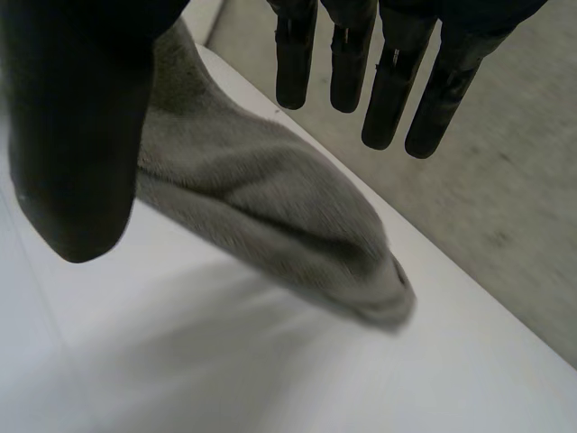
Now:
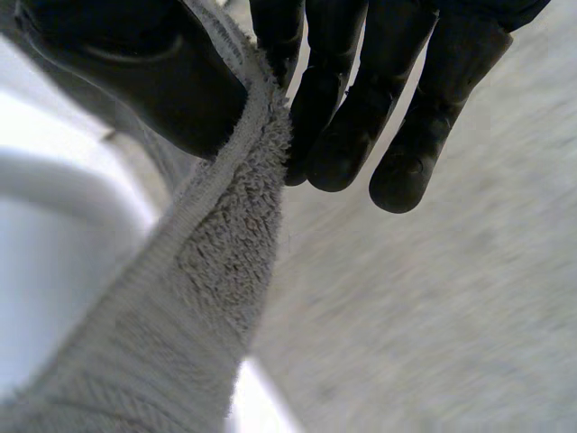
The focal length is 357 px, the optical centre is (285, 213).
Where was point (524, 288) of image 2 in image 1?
out of view
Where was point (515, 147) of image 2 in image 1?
out of view
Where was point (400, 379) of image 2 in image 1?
out of view
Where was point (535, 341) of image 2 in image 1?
out of view
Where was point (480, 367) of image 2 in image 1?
out of view
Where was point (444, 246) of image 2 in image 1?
out of view
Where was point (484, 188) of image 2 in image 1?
out of view
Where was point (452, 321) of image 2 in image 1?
out of view
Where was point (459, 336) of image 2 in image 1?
out of view
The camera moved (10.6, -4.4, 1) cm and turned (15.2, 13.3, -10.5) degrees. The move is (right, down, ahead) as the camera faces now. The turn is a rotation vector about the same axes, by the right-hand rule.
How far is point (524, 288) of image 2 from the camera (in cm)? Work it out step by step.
In image 1: out of view, so can't triangulate
Depth ≈ 47.3 cm
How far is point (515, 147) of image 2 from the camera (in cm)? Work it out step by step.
In image 1: out of view, so can't triangulate
Depth ≈ 52.3 cm
